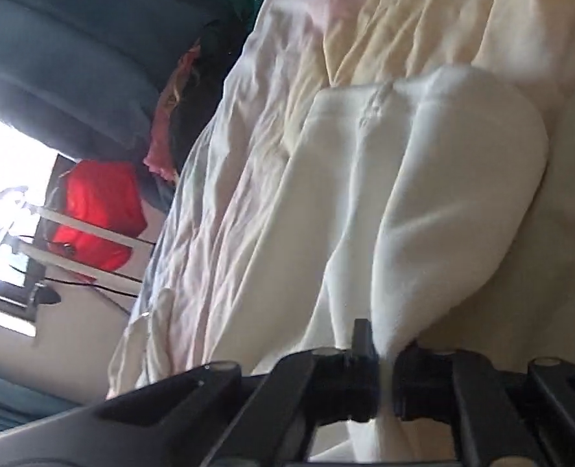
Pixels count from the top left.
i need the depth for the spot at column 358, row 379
9.9 centimetres.
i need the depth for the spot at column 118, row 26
145.4 centimetres.
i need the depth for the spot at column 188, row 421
7.0 centimetres.
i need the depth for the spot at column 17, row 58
137.3 centimetres.
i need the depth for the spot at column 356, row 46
36.1 centimetres.
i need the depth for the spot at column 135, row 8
144.9 centimetres.
